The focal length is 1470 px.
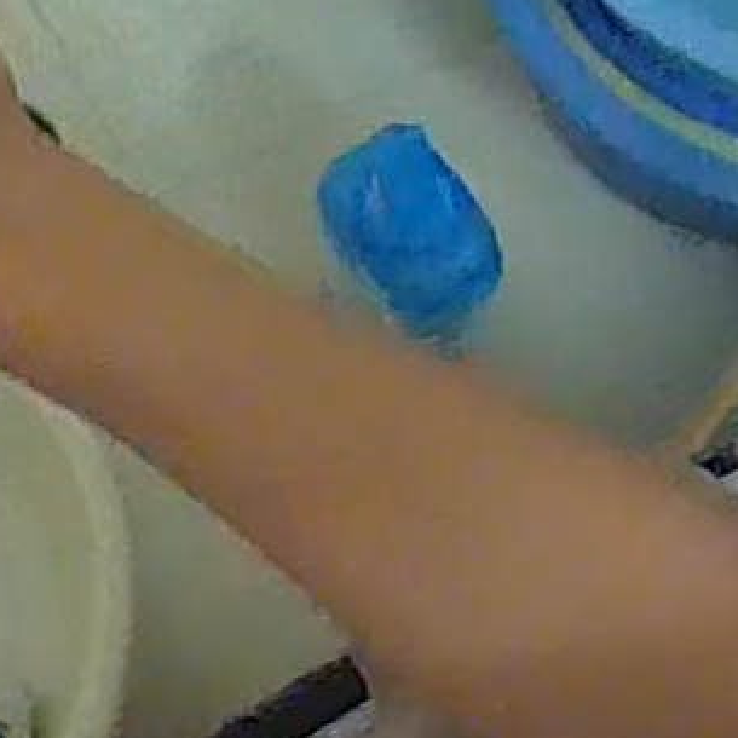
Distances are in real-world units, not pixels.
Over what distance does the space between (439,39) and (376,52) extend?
0.165 ft

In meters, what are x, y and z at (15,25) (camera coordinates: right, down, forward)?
(-0.244, -0.238, 1.004)

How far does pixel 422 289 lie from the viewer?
0.733 meters

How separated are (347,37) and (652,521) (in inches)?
29.70

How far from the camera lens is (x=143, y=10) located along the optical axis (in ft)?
3.462

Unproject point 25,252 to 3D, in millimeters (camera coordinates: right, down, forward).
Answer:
(-76, -26, 328)

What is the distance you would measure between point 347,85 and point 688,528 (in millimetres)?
752

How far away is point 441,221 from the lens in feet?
2.373

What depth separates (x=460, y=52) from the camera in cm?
98.1

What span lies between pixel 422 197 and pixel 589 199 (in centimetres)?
23.9

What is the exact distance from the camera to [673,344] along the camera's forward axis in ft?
2.994

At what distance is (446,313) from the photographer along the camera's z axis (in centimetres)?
73.7

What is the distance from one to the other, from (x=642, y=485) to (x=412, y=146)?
412 millimetres

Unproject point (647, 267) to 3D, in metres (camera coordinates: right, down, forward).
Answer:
(0.173, -0.063, 0.902)

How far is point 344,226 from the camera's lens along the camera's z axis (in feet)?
2.424

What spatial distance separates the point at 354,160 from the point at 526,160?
10.53 inches

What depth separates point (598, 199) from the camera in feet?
3.010

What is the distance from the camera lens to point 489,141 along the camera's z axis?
98.6 cm
